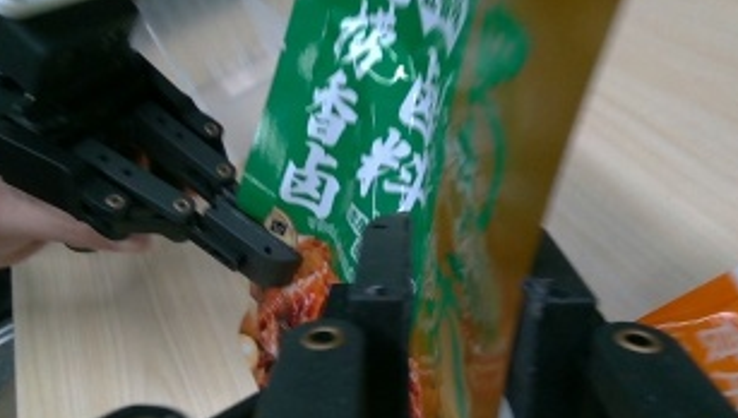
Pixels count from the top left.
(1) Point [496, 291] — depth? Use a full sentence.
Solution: From the viewpoint of this photo, point [496, 291] is 7.8cm away.
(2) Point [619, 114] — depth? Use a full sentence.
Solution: From the viewpoint of this photo, point [619, 114] is 29.8cm away.
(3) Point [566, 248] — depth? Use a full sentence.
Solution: From the viewpoint of this photo, point [566, 248] is 25.0cm away.
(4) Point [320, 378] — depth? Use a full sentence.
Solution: From the viewpoint of this photo, point [320, 378] is 6.3cm away.
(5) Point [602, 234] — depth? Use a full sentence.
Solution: From the viewpoint of this photo, point [602, 234] is 25.0cm away.
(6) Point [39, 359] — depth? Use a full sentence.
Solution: From the viewpoint of this photo, point [39, 359] is 29.6cm away.
